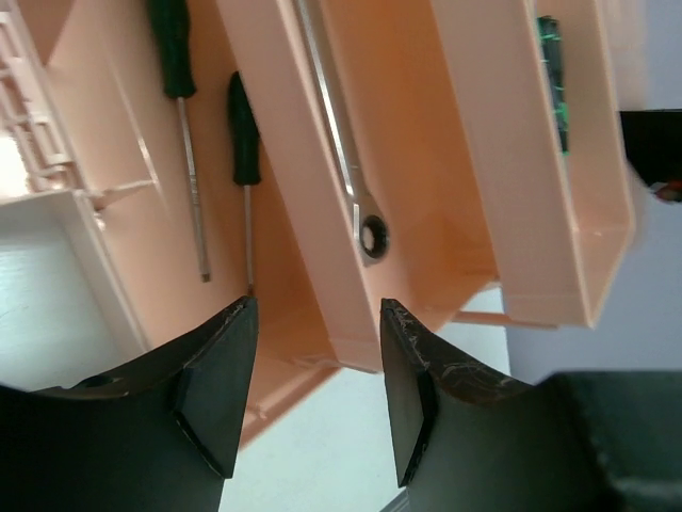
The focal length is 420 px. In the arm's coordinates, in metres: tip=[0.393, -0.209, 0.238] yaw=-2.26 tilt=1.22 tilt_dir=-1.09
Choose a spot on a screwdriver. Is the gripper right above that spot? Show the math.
Screwdriver: at (181, 82)
Where the gripper would land: (109, 317)
Error right in the image ≈ 0.030 m
Error up in the image ≈ 0.187 m
Image right, in the arm's axes = (cos(yaw), sin(yaw)) = (cos(-2.26), sin(-2.26)) = (-0.636, -0.772)
Image up, in the arm's axes = (-sin(yaw), cos(yaw)) = (0.772, -0.636)
Move = error right × image right + error up × image up = 0.030 × (-0.636, -0.772) + 0.187 × (0.772, -0.636) = (0.125, -0.142) m
Goal = tip + move = (0.393, -0.209) + (0.125, -0.142) = (0.518, -0.351) m
Length of the move = √(0.125² + (-0.142)²) = 0.189 m
Lined up (within 0.02 m)? 0.189 ≥ 0.02, so no
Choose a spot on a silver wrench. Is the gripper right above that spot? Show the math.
Silver wrench: at (370, 229)
Where the gripper would land: (109, 317)
Error right in the image ≈ 0.124 m
Error up in the image ≈ 0.062 m
Image right, in the arm's axes = (cos(yaw), sin(yaw)) = (cos(-2.26), sin(-2.26)) = (-0.636, -0.772)
Image up, in the arm's axes = (-sin(yaw), cos(yaw)) = (0.772, -0.636)
Move = error right × image right + error up × image up = 0.124 × (-0.636, -0.772) + 0.062 × (0.772, -0.636) = (-0.031, -0.135) m
Goal = tip + move = (0.393, -0.209) + (-0.031, -0.135) = (0.362, -0.344) m
Length of the move = √((-0.031)² + (-0.135)²) = 0.139 m
Lined up (within 0.02 m)? 0.139 ≥ 0.02, so no
